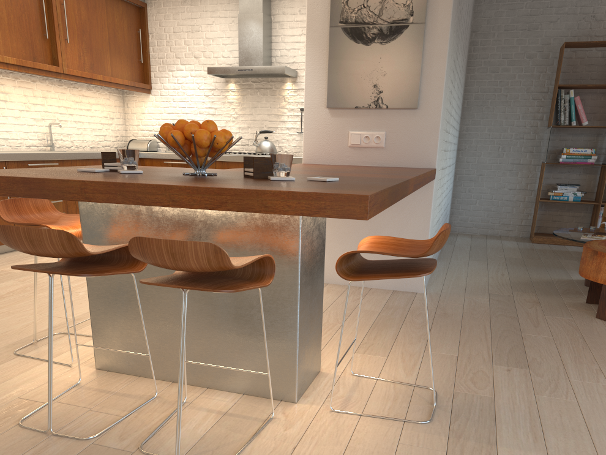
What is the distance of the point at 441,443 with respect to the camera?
190 centimetres

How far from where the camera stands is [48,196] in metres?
1.92

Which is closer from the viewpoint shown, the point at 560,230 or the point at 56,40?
the point at 560,230

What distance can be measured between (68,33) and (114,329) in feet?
15.6

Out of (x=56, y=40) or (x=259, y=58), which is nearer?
(x=56, y=40)

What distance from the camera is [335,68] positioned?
4045 millimetres

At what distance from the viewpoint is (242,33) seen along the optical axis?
679 cm

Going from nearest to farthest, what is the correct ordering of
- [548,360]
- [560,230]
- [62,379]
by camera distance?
[62,379]
[548,360]
[560,230]

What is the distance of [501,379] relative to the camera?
2.50 metres

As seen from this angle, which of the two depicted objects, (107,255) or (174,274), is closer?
(174,274)

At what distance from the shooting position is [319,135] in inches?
164

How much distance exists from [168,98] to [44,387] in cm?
581

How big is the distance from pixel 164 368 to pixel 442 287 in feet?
8.46

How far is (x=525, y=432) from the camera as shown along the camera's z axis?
1.99m

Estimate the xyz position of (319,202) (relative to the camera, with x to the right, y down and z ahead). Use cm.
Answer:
(5, -7, 163)

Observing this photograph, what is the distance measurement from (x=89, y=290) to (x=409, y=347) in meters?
1.68

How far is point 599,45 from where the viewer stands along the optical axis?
6281 mm

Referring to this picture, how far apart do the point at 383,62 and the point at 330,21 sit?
0.47m

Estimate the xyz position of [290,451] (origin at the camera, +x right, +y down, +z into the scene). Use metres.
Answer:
(-0.05, 0.80, 1.82)

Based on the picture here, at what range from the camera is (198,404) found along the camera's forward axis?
216cm

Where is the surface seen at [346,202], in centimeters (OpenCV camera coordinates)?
(13, -7, 160)

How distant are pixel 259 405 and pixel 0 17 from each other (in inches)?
193

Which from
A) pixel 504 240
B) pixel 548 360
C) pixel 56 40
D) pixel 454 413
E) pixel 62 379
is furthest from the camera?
pixel 504 240
